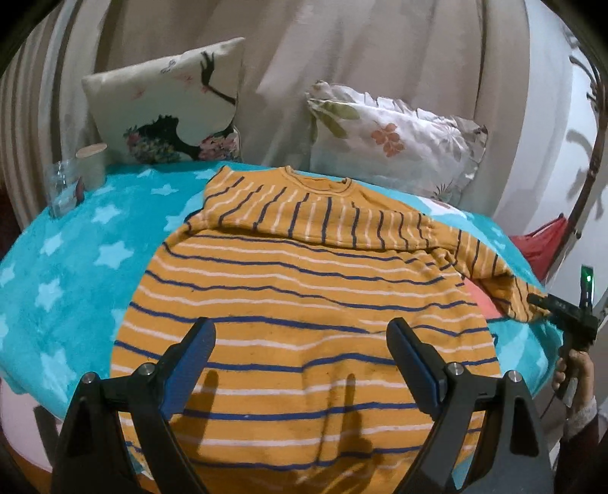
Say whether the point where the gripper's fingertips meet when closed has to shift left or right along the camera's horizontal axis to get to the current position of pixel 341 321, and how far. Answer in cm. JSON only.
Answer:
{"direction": "right", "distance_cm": 3.5}

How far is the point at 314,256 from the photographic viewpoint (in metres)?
0.274

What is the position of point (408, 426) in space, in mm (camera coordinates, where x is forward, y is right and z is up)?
(122, 78, -126)

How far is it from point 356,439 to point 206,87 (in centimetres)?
50.2

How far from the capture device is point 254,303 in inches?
7.55

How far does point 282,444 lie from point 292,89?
561mm

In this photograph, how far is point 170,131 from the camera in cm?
35.4

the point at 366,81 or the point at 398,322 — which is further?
the point at 366,81

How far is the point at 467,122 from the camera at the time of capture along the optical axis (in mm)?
411

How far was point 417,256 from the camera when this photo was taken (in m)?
0.311

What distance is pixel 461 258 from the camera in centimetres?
32.6

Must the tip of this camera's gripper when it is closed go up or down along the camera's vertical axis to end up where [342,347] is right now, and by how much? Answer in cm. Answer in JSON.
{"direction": "down", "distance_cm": 3.6}

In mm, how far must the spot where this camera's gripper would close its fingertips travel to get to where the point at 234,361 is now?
71

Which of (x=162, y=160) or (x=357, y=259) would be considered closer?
(x=357, y=259)

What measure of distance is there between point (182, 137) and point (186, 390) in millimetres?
456

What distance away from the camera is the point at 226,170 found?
371 millimetres

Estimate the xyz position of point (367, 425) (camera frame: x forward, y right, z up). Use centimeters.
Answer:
(12.3, 4.5, -11.7)

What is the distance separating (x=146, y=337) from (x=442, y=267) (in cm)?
37.3

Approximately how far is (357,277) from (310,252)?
62mm

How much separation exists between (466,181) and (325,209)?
49.3 cm

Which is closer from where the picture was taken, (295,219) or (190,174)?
(295,219)

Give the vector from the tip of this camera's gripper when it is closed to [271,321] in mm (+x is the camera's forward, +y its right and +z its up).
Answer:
(50, -24, -19)

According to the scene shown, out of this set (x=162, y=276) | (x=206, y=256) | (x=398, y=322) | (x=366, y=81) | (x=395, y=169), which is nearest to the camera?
(x=398, y=322)

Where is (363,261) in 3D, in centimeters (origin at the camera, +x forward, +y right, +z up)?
(28.3, 7.7, -1.0)

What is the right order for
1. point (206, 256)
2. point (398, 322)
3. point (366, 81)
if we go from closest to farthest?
point (398, 322) → point (206, 256) → point (366, 81)

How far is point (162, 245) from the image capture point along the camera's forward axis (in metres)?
0.225

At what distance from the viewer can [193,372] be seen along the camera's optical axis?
3.17 inches
